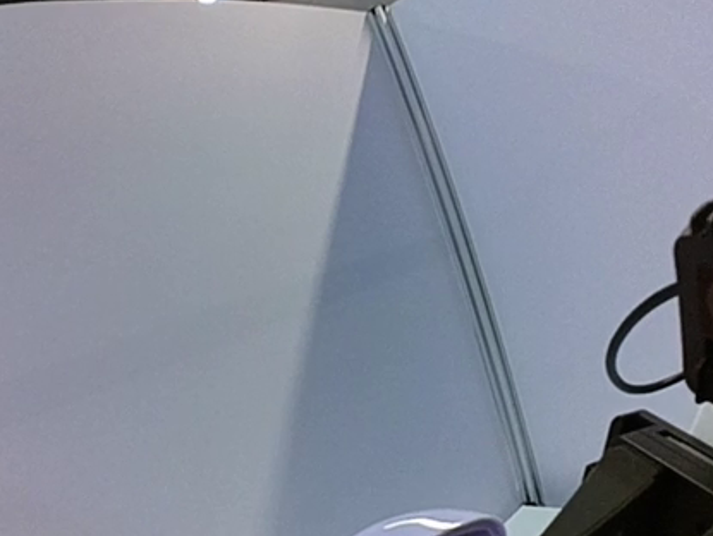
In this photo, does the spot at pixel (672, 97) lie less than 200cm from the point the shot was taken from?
Yep.
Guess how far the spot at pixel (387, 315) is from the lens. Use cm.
87.1cm.
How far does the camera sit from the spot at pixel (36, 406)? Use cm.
52.5cm.
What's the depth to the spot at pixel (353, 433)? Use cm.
78.4cm.
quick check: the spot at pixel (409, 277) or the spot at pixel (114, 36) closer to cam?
The spot at pixel (114, 36).
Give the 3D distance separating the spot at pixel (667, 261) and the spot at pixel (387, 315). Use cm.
42.3cm.
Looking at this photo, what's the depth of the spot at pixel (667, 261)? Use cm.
76.2cm.
